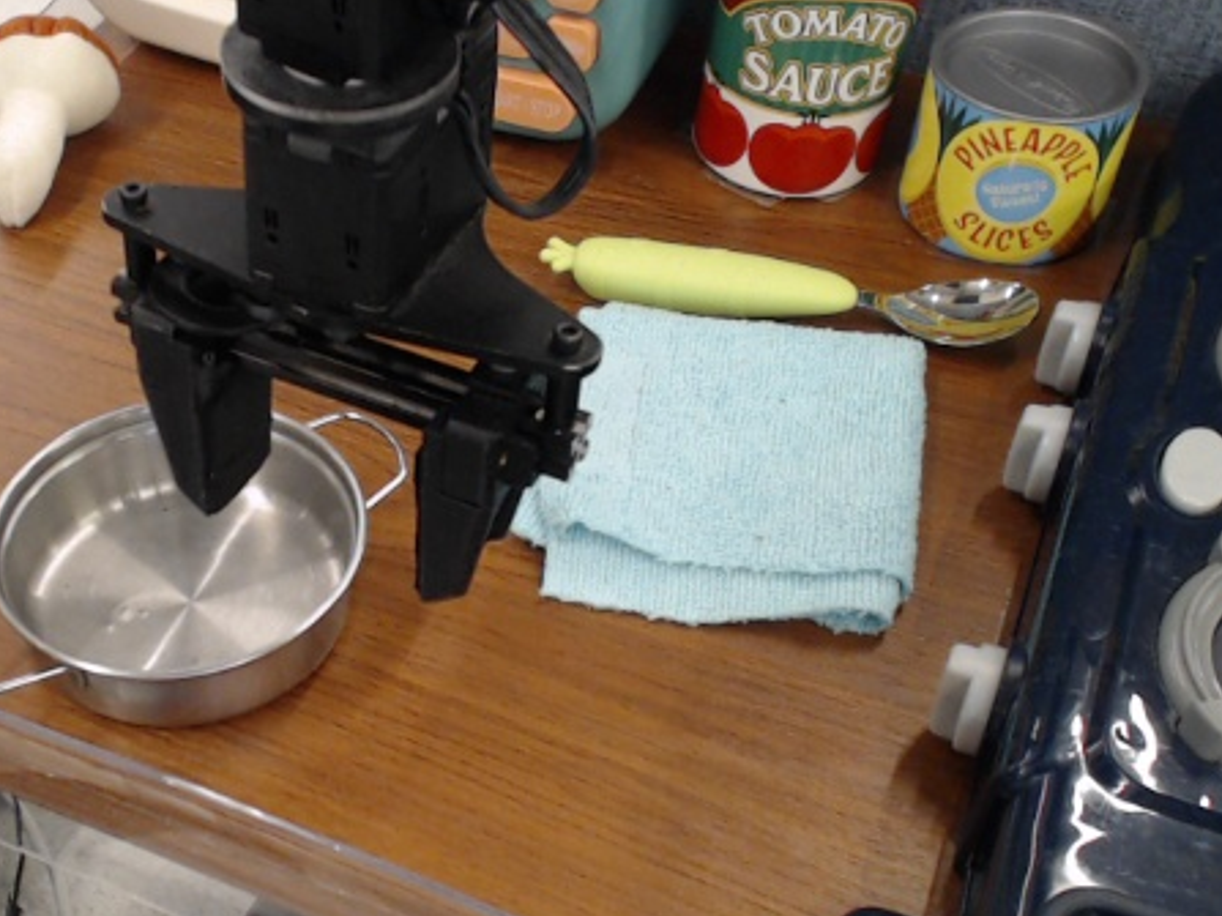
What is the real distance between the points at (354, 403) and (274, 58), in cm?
7.5
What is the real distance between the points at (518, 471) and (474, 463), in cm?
1.7
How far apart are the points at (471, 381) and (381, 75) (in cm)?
6.4
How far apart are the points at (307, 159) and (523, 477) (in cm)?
8.6
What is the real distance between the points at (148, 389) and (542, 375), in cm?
8.6
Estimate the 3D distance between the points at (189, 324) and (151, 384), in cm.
1.7
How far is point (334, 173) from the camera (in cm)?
27.9
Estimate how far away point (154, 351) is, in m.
0.324
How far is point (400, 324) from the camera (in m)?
0.297
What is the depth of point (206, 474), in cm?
34.7
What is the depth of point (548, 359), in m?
0.292
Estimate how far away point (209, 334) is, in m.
0.326
